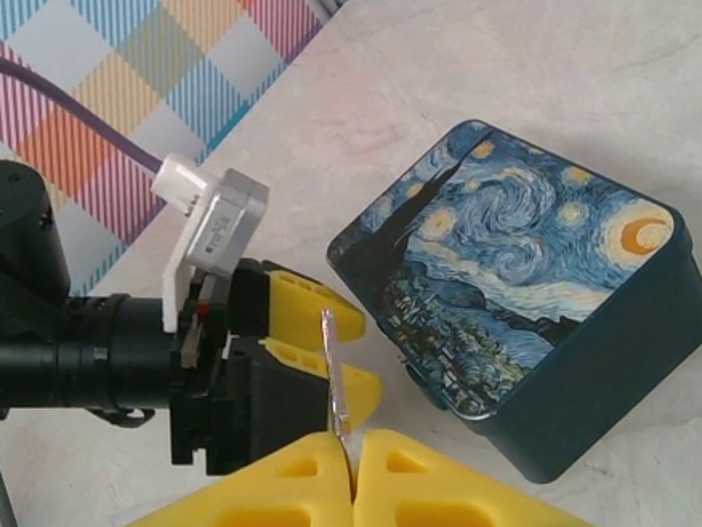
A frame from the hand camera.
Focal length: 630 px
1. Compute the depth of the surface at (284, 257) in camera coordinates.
about 0.562 meters
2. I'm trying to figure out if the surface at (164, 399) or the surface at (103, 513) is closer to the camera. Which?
the surface at (164, 399)
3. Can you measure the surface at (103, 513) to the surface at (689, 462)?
about 0.410 meters
